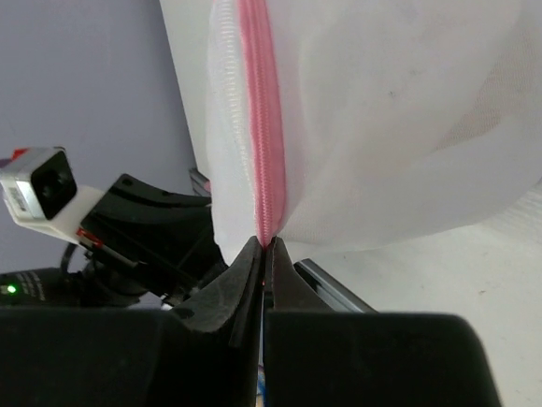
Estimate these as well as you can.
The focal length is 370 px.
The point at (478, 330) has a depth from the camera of 29.5 centimetres.
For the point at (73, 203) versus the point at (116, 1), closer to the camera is the point at (73, 203).
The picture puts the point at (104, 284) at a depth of 30.3 centimetres.
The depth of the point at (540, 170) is 20.4 centimetres.
